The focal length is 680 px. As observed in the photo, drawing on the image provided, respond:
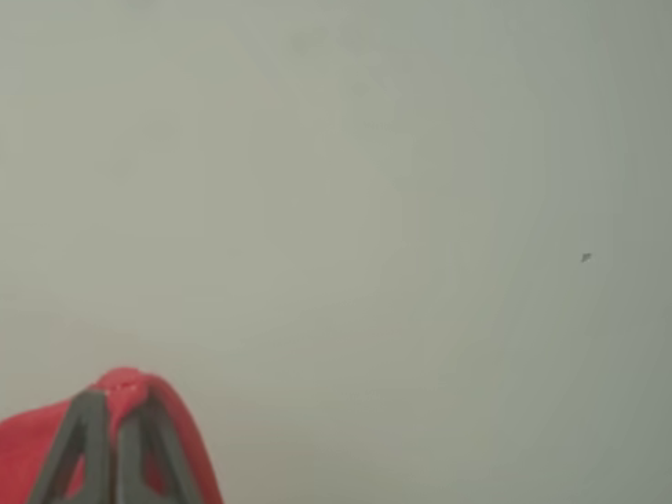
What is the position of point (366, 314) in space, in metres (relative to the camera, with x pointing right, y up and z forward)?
(0.019, -0.039, 0.444)

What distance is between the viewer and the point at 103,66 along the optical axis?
16.12 inches

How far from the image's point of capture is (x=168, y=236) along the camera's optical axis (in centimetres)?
42.5

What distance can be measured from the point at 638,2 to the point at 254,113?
0.212 metres

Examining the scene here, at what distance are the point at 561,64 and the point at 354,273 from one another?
0.159m

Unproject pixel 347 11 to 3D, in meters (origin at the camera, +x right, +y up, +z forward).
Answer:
(0.003, 0.133, 0.430)

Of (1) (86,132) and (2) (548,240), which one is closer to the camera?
(1) (86,132)

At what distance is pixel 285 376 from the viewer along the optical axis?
1.452ft

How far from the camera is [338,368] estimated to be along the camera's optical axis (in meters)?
0.443

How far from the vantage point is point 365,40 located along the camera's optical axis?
435mm

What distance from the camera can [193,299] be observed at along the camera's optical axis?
0.432 meters

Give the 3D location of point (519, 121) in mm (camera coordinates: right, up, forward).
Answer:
(101, 72, 455)

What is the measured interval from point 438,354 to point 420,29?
188 millimetres

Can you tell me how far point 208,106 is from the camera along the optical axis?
1.387 feet

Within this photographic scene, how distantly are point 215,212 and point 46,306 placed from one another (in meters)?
0.124

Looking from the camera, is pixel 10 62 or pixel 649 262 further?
pixel 649 262

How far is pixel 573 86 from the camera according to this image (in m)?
0.456

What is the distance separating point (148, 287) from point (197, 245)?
1.61 inches

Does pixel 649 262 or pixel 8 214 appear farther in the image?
pixel 649 262

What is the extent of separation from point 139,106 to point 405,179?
16.5 centimetres

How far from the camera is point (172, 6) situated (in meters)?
0.411
